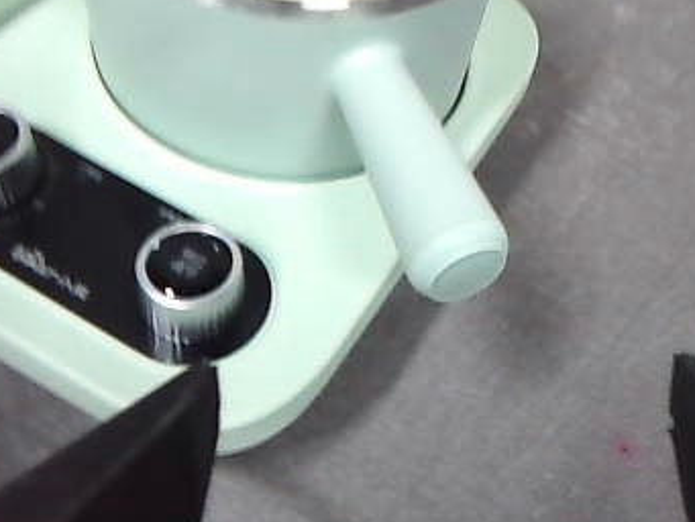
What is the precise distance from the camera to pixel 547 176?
1.417 feet

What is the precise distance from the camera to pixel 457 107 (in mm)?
374

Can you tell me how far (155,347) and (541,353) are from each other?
0.523ft

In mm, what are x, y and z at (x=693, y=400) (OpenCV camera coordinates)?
(41, 17, 108)

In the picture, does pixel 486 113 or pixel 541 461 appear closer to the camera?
pixel 541 461

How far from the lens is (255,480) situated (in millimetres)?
339

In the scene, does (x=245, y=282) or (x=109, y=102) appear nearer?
(x=245, y=282)

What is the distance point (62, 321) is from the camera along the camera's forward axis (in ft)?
0.997

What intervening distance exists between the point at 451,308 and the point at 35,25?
0.202 m

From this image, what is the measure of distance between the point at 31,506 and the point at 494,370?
295 millimetres

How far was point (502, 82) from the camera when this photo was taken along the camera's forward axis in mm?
386

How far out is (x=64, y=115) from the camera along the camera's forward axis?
0.350 m

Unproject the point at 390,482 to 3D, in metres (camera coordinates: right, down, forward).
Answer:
(0.016, 0.080, 0.343)

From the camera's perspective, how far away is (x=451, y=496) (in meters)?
0.342

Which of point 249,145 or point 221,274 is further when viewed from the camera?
point 249,145

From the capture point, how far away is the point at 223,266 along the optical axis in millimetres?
300

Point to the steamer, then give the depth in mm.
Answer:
[215, 80], 306 mm

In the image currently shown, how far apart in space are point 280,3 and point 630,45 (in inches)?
11.16
